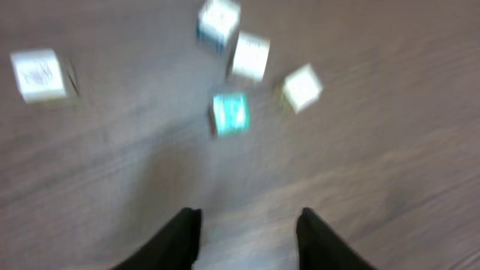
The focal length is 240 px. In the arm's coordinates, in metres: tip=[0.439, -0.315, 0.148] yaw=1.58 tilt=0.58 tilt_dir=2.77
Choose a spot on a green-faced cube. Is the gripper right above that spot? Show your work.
Green-faced cube: at (230, 112)
Going straight down, the gripper lands at: (202, 180)
Gap right in the image ≈ 0.020 m
Gap up in the image ≈ 0.063 m
Image right, in the arm's axes = (cos(yaw), sin(yaw)) = (cos(1.58), sin(1.58)) = (-0.009, 1.000)
Image up, in the arm's axes = (-sin(yaw), cos(yaw)) = (-1.000, -0.009)
Move = gap right × image right + gap up × image up = 0.020 × (-0.009, 1.000) + 0.063 × (-1.000, -0.009) = (-0.063, 0.019) m
Target = tip + move = (0.439, -0.315) + (-0.063, 0.019) = (0.376, -0.296) m
Distance to move = √((-0.063)² + 0.019²) = 0.066 m
Lined up (within 0.02 m)? 0.066 ≥ 0.02, so no
